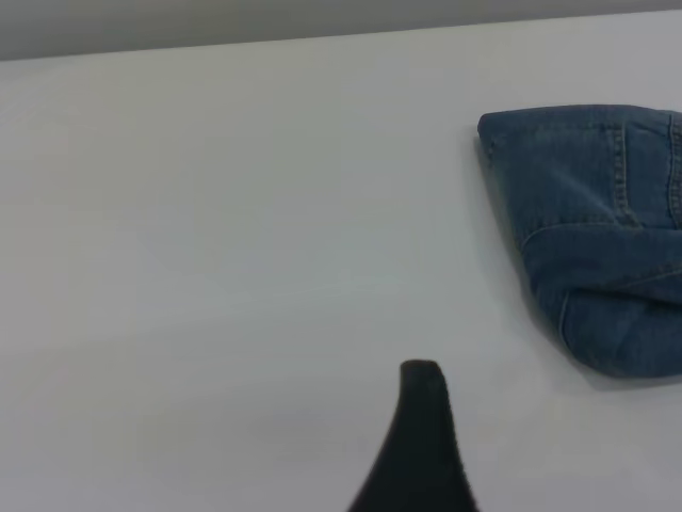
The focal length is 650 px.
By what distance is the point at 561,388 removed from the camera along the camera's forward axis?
1.512 feet

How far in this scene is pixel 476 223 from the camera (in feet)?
1.797

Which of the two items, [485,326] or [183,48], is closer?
[485,326]

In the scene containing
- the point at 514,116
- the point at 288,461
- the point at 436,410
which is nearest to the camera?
the point at 436,410

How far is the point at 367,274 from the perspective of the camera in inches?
20.36

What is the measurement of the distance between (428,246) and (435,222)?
27 millimetres

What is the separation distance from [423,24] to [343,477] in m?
0.567

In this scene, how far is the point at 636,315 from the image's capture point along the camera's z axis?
1.530 ft

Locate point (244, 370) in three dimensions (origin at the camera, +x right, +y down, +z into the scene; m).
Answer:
(-0.074, 0.077, 0.467)

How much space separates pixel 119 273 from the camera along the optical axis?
515 millimetres

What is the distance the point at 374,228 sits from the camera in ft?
1.784

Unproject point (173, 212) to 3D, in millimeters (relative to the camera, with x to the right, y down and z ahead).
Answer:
(-148, -43, 552)

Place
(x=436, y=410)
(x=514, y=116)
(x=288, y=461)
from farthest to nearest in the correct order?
(x=514, y=116) → (x=288, y=461) → (x=436, y=410)

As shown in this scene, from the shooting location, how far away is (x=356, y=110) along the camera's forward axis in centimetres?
62.9

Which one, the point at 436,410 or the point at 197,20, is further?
the point at 197,20

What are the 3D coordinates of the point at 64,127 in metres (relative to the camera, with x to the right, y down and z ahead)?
(-0.262, -0.126, 0.610)

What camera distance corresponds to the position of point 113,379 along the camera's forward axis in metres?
0.462

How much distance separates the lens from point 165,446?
43.5cm

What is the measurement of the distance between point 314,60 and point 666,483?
494 mm

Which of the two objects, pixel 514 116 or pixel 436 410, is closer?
pixel 436 410

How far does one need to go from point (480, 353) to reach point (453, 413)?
2.03 inches

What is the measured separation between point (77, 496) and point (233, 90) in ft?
1.299

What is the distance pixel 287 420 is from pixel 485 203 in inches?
9.96
